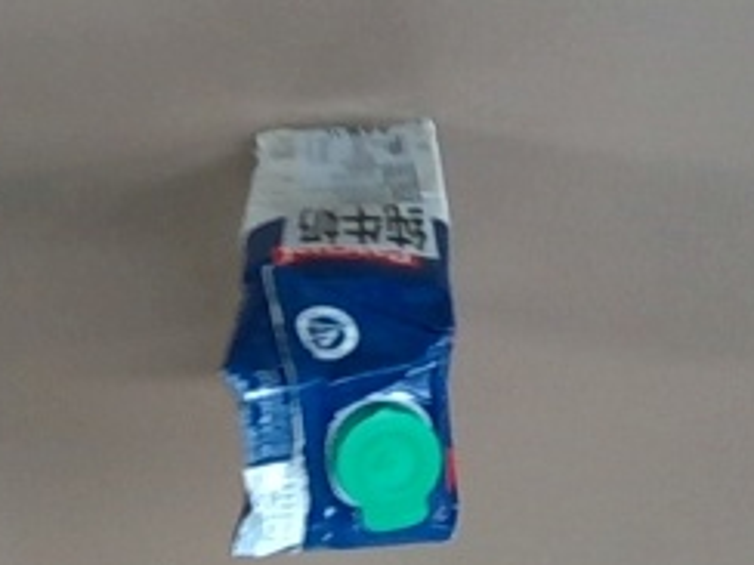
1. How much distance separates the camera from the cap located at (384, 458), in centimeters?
Estimated at 34 cm.
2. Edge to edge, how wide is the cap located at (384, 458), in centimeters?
3 cm wide.
